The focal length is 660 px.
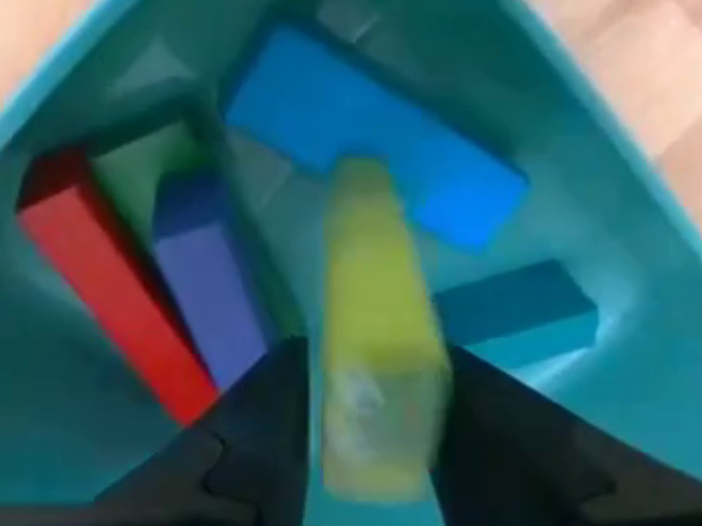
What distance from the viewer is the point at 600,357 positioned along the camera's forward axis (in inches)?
8.91

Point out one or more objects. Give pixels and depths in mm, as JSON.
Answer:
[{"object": "yellow bar", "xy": [367, 355], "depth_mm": 88}]

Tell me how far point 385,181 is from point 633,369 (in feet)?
0.40

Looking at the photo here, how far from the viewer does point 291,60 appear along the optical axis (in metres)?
0.14

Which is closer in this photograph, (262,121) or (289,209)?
(262,121)

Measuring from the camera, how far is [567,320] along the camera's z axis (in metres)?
0.19

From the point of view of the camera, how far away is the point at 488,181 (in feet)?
0.53

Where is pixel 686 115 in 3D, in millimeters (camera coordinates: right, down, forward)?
(92, -41, 189)

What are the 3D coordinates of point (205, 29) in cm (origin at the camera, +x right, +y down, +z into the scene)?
(-3.2, -5.1, 14.1)

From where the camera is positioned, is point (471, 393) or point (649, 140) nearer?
point (471, 393)

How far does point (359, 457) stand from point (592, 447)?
33 millimetres

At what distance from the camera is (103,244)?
0.461 feet

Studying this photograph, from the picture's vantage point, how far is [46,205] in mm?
131

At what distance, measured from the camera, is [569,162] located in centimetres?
18.1

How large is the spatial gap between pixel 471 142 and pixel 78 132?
90 mm

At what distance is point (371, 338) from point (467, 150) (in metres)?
0.08

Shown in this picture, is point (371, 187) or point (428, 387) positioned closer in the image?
point (428, 387)

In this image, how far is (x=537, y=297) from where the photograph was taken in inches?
7.72
